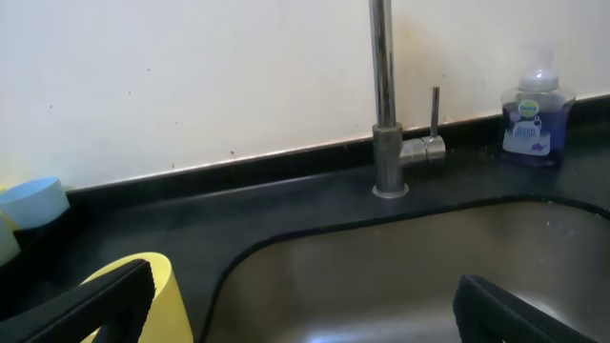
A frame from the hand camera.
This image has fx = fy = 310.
- To move the view from the faucet over to the soap bottle located at (x=537, y=103), should the camera pan left or right?
(A) right
(B) left
- A
- A curtain drawn across the picture starting from the right side would cover which first, the soap bottle located at (x=537, y=103) or the faucet?
(A) the faucet
(B) the soap bottle
- B
